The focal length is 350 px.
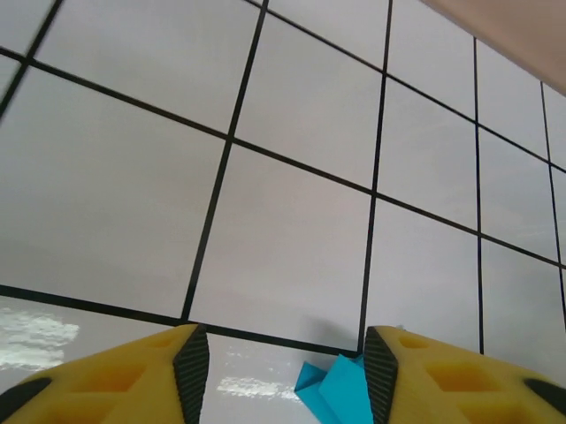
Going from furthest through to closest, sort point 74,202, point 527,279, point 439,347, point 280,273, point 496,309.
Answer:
point 527,279
point 496,309
point 280,273
point 74,202
point 439,347

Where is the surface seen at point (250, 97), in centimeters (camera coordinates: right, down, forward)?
(-1.8, -6.9, 20.7)

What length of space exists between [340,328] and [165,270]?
0.327ft

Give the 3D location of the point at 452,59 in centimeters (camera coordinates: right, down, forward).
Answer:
(14.9, -13.5, 30.2)

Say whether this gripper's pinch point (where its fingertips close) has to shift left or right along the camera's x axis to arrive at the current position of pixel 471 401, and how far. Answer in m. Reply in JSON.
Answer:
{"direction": "right", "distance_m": 0.031}

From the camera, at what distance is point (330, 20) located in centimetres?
25.1

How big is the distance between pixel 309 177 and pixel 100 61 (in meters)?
0.126

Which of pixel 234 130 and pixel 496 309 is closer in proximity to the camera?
pixel 234 130

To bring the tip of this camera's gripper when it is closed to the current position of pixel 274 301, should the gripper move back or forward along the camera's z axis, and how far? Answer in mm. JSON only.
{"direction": "forward", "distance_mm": 88}

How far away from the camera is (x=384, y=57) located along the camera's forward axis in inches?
10.43

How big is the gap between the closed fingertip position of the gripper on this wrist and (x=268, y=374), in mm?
90

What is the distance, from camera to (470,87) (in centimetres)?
30.4

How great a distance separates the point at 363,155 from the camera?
232mm

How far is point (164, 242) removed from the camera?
0.166 metres

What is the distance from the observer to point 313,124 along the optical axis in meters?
0.221

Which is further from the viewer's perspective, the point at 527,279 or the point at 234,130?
the point at 527,279

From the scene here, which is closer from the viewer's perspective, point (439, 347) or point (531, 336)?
point (439, 347)

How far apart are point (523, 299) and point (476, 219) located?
0.237 ft

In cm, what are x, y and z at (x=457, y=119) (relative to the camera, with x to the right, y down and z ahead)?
(14.5, -7.8, 28.5)

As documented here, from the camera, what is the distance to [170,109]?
0.184 m

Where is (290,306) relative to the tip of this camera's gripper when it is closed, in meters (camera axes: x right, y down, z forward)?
(0.003, 0.015, 0.091)

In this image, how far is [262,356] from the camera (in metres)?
0.172

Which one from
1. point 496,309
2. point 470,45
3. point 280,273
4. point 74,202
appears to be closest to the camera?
point 74,202

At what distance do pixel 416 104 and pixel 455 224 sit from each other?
0.314ft

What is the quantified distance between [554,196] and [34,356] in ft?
1.314

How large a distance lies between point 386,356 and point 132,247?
0.409 ft

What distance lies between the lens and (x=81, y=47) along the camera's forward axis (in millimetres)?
172
